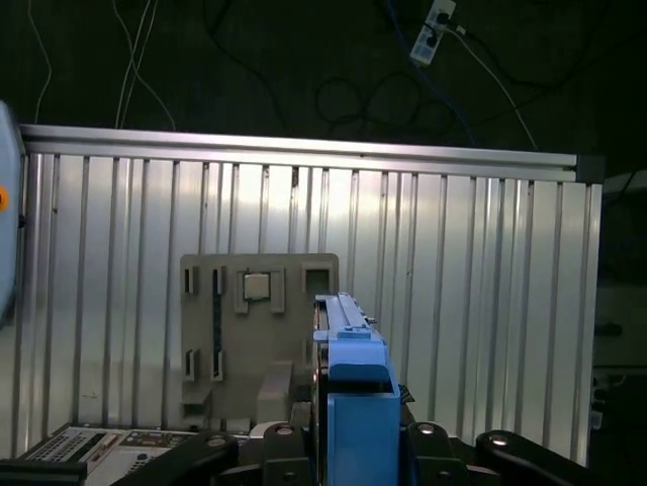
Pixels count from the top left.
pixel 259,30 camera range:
1.368 m
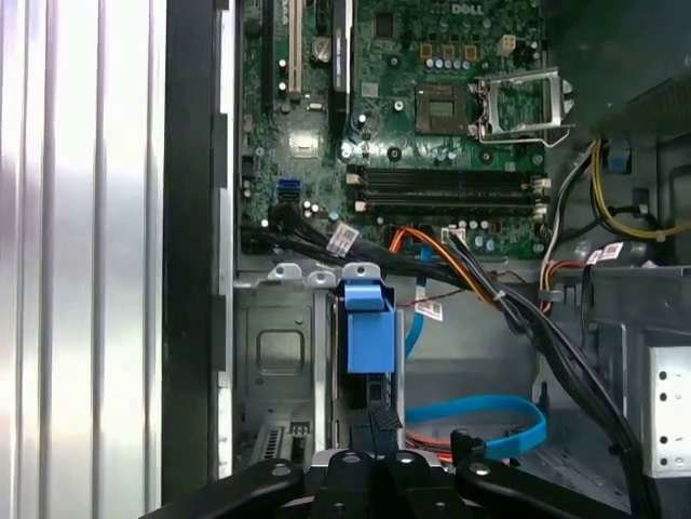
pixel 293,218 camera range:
0.280 m
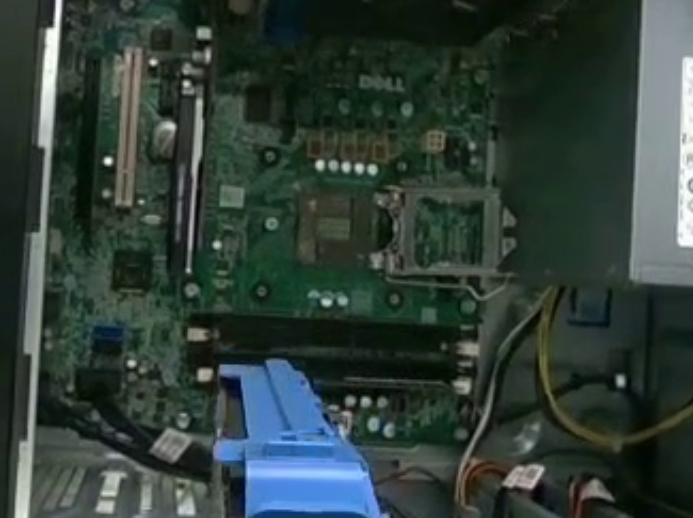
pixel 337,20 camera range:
0.403 m
